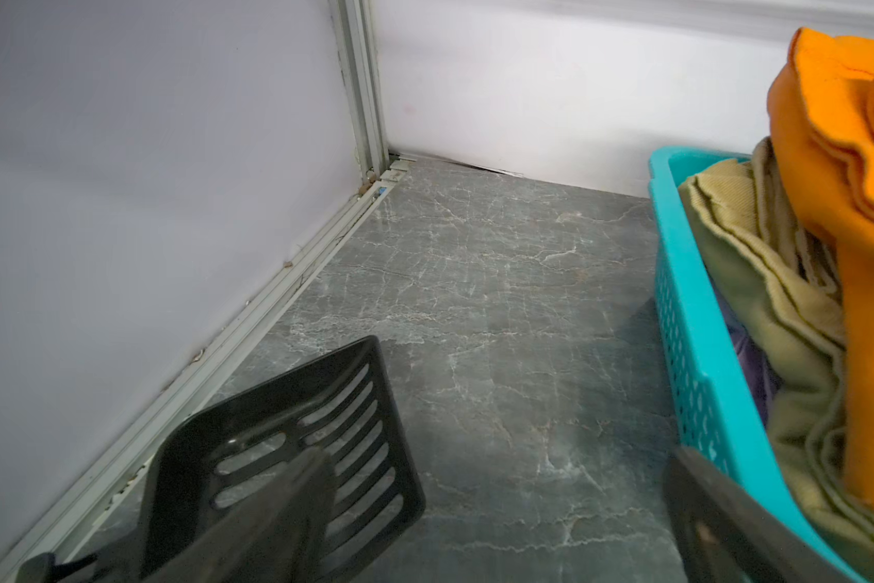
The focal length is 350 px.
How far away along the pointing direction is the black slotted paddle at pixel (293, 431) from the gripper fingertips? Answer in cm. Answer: 7.3 centimetres
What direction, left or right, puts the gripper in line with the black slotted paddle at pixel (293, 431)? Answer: left
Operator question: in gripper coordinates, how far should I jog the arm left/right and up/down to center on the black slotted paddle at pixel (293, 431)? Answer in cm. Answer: left by 11.0 centimetres, down by 7.6 centimetres
